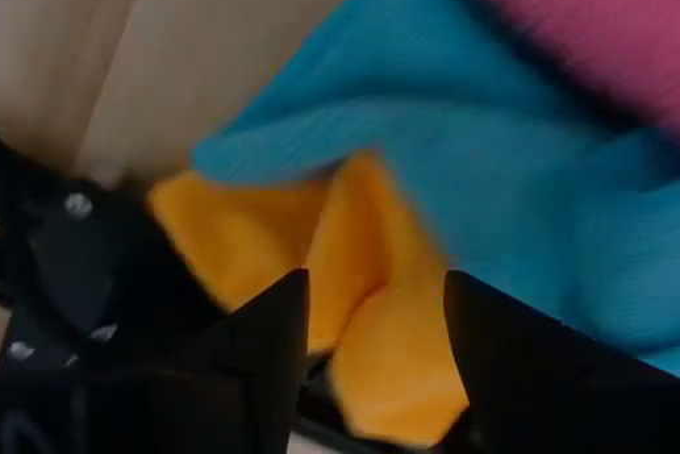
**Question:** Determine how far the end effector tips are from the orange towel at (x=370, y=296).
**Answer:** 0.024 meters

